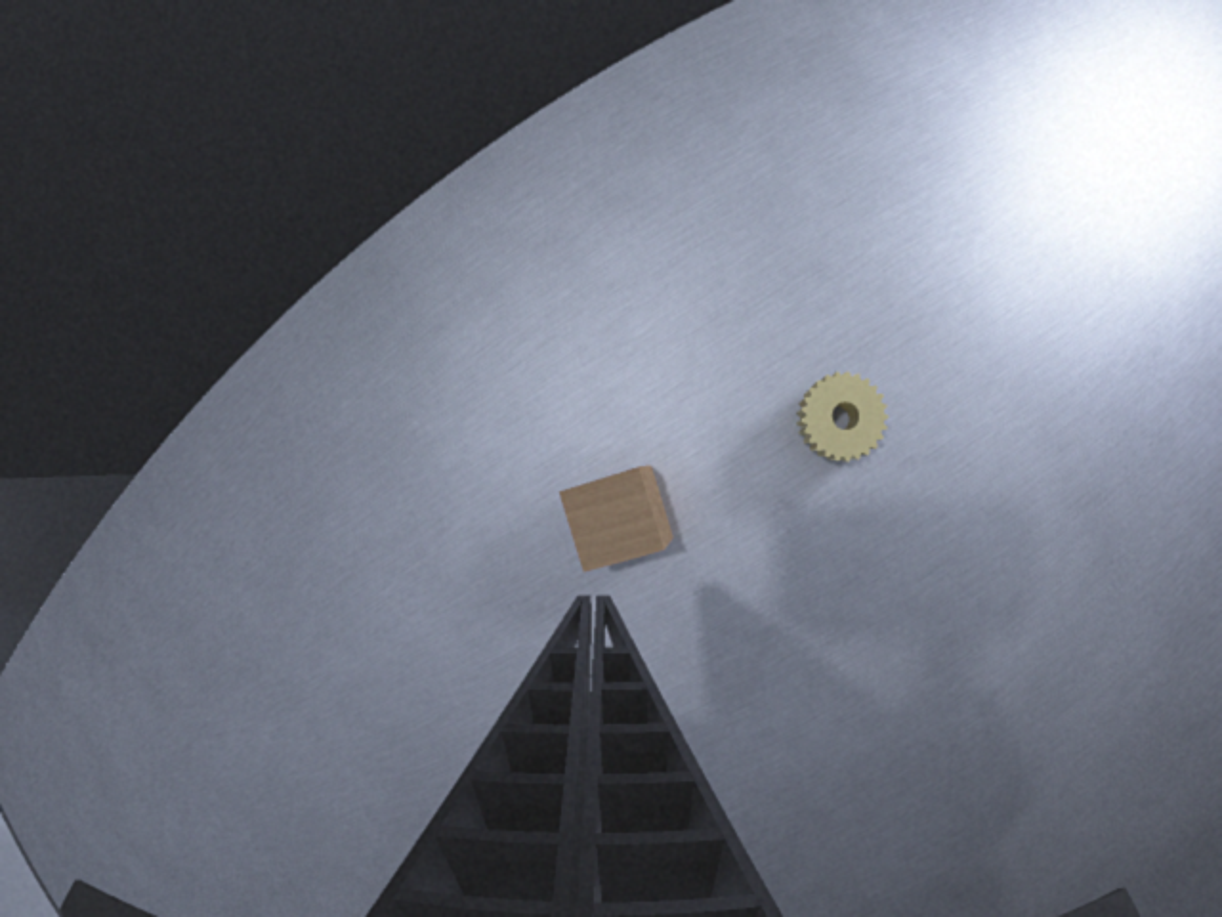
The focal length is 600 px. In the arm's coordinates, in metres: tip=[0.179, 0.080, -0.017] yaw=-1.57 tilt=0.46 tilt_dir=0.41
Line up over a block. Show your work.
Block: pixel (617, 518)
Spot straight below the gripper: (647, 550)
Error right in the picture ≈ -0.009 m
Error up in the picture ≈ 0.010 m
Picture right, in the arm's axes = (cos(yaw), sin(yaw)) = (cos(-1.57), sin(-1.57)) = (0.001, -1.000)
Picture up, in the arm's axes = (-sin(yaw), cos(yaw)) = (1.000, 0.001)
Move = error right · picture right + error up · picture up = -0.009 · (0.001, -1.000) + 0.010 · (1.000, 0.001) = (0.010, 0.009) m
Target = tip + move = (0.179, 0.080) + (0.010, 0.009) = (0.189, 0.089) m
Distance to move = √(0.010² + 0.009²) = 0.013 m
Lined up before the move (within 0.02 m)? 0.013 < 0.02, so yes
